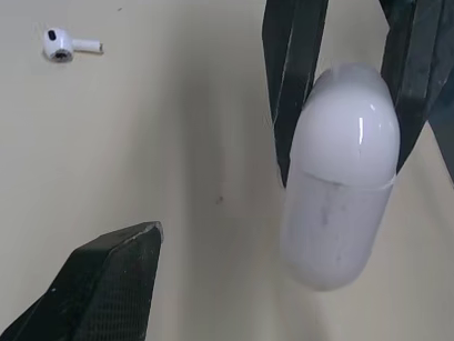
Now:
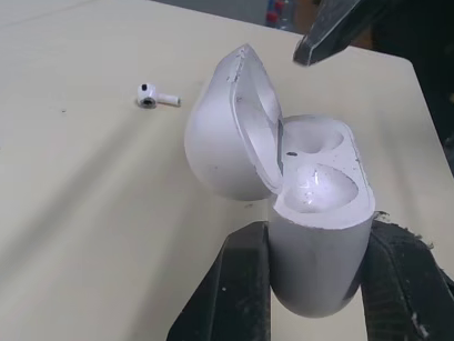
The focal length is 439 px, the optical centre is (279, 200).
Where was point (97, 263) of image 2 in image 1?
hidden
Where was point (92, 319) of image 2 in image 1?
out of view
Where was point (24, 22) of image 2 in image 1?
out of view
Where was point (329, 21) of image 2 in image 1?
moved
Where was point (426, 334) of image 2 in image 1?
on the gripper
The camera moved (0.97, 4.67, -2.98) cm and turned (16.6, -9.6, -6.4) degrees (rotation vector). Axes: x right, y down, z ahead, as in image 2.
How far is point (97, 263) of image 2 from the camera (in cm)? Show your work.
Match in image 1: hidden, so can't triangulate
Depth by eye ≈ 17.9 cm
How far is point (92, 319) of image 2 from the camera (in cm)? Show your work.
Match in image 1: out of view, so can't triangulate
Depth by eye ≈ 15.6 cm
